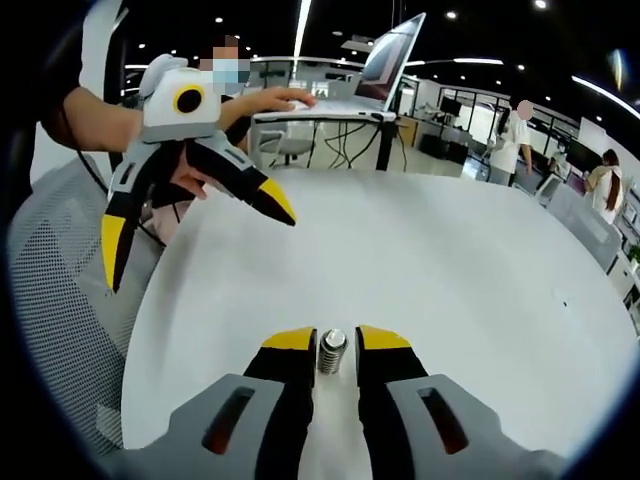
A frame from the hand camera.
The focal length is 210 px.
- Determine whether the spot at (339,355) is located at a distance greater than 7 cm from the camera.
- Yes
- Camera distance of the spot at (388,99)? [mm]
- 323 mm
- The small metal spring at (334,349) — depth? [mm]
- 112 mm
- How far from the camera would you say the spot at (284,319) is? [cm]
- 17 cm
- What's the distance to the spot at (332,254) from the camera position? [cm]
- 25 cm
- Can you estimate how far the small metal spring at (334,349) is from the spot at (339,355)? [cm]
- 1 cm
